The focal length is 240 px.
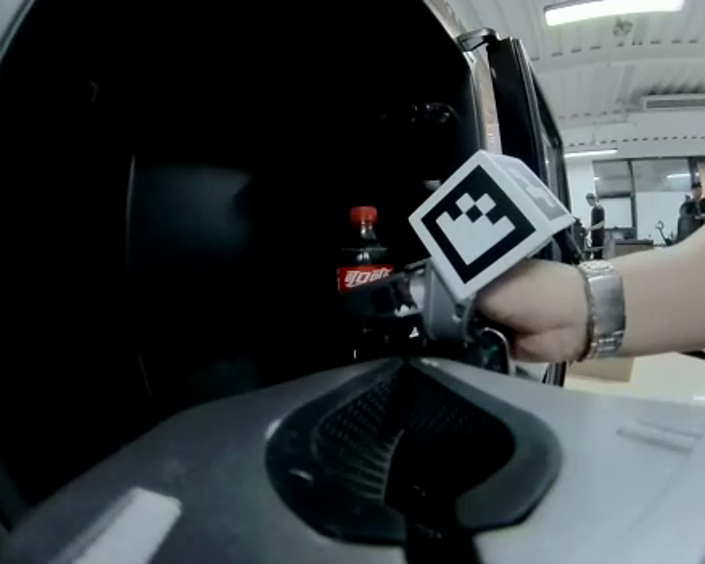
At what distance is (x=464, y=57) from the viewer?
186 mm

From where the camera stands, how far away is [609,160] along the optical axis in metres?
2.827

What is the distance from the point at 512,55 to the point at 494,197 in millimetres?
243

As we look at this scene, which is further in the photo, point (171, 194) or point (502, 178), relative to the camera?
point (171, 194)

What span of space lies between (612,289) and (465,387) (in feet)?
0.390

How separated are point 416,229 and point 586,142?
226.36 inches

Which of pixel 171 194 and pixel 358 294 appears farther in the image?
pixel 171 194

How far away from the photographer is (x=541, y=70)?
1.566 metres

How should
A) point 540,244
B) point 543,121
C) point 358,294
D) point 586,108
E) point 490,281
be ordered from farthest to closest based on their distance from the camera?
point 586,108 → point 543,121 → point 358,294 → point 490,281 → point 540,244

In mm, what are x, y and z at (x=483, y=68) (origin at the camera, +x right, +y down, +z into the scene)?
(154, -262, 201)

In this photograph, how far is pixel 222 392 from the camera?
36.1 cm

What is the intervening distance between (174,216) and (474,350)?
15.00 inches

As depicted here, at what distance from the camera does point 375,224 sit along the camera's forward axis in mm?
247

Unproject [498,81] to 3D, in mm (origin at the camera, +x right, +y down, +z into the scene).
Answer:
(161, -229, 189)

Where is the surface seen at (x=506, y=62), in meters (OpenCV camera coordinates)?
(0.171, -0.253, 0.175)

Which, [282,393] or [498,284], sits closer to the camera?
[282,393]

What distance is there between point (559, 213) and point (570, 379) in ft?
4.991

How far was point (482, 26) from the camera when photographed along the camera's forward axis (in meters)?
1.327

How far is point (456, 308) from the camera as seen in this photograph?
0.463ft

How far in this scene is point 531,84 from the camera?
170 millimetres

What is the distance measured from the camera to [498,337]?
14.9cm

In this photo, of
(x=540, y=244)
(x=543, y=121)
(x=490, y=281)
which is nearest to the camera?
(x=540, y=244)

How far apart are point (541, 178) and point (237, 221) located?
41.0 centimetres
